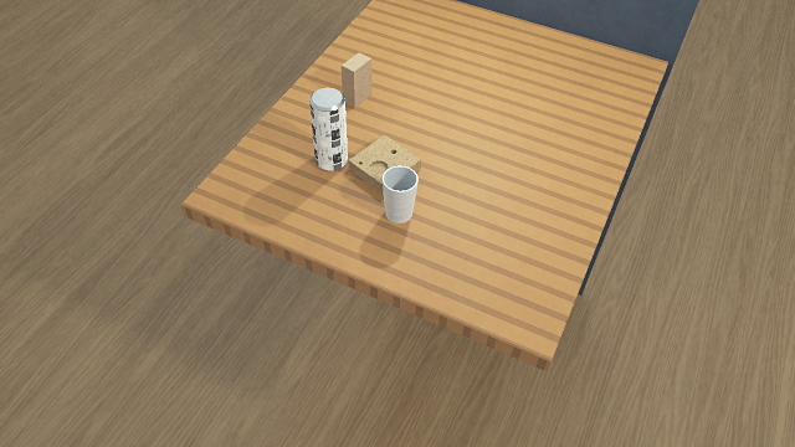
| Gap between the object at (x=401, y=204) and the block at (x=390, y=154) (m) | 0.020m |
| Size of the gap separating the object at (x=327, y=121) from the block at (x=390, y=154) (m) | 0.007m |
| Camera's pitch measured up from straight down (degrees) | 40° |
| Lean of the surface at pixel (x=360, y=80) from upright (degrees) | 0° |
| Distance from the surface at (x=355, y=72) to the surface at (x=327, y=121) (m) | 0.171m |
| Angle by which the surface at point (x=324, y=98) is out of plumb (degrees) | 90° |
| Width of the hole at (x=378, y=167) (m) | 0.029m |
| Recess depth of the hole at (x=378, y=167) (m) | 0.006m |
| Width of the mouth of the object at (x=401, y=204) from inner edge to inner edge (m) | 0.049m |
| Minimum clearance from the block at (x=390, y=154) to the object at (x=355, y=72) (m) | 0.104m |
